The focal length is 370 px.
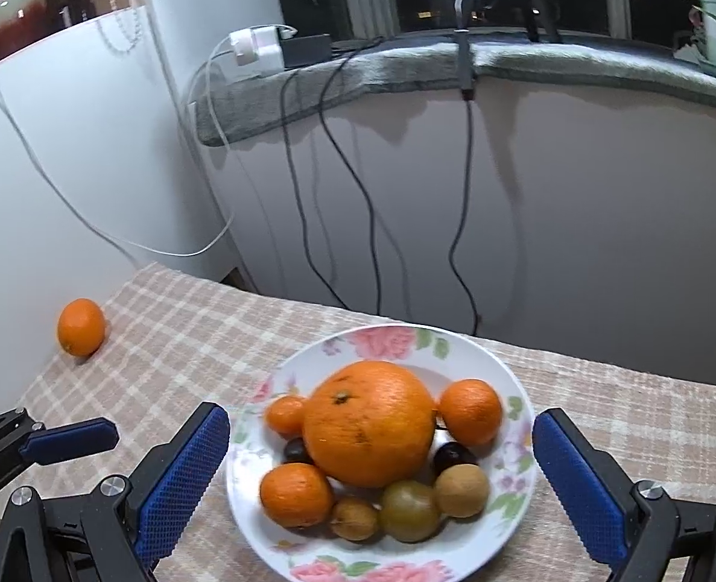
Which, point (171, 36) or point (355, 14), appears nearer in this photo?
point (171, 36)

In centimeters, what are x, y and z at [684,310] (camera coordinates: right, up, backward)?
(38.1, -1.9, -31.0)

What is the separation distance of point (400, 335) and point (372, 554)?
0.143m

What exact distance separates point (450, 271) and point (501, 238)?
88mm

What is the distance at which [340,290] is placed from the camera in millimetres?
597

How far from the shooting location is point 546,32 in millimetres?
286

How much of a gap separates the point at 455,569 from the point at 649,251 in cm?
36.0

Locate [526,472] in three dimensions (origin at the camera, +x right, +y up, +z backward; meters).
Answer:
(0.083, -0.090, -0.154)

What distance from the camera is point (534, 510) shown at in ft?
0.535

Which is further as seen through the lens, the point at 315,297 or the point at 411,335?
the point at 315,297

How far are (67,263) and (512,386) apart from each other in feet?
1.759

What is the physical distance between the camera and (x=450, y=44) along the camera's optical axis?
297 mm

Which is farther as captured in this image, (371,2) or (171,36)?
(371,2)

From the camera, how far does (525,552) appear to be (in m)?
0.145

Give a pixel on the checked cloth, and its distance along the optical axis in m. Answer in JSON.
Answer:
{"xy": [648, 436], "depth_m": 0.169}

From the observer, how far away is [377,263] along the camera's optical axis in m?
0.521

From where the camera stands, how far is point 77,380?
1.089 ft

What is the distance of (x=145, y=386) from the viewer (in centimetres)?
30.4
